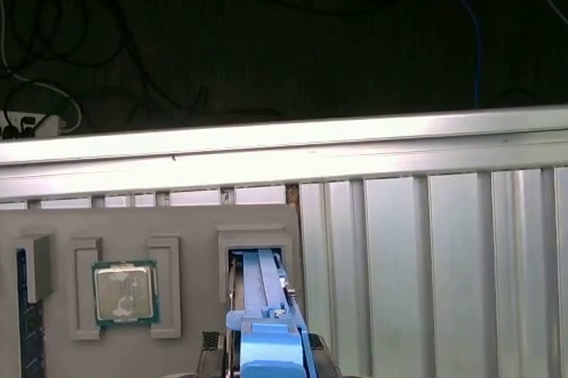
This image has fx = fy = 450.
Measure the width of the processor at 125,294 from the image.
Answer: 4 cm
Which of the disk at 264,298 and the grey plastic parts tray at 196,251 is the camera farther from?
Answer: the grey plastic parts tray
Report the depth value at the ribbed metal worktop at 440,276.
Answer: 28 cm
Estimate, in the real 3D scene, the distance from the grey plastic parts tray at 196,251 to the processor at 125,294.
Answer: 5 cm
